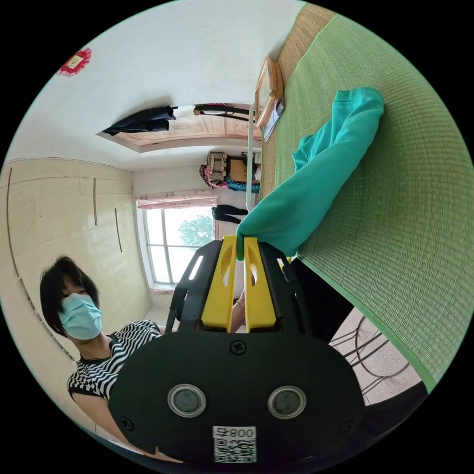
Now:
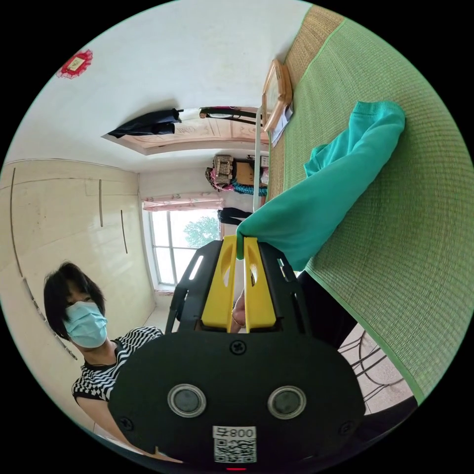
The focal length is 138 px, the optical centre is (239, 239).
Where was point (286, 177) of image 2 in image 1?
[277, 169]
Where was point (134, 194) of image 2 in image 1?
[128, 193]
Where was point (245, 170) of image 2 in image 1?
[238, 167]
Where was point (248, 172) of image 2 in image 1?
[241, 169]
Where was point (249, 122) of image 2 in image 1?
[242, 118]
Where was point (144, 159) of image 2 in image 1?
[139, 157]
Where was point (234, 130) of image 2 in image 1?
[228, 127]
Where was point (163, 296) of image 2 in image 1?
[159, 295]
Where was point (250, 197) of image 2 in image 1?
[244, 194]
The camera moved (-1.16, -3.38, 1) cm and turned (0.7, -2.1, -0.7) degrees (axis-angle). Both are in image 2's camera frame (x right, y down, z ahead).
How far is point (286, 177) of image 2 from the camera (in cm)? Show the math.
In image 1: (277, 169)
Lens distortion: too large to triangulate
Depth: about 64.4 cm
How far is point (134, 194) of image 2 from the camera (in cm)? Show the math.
In image 1: (128, 193)
Lens distortion: too large to triangulate
Depth: about 294.3 cm
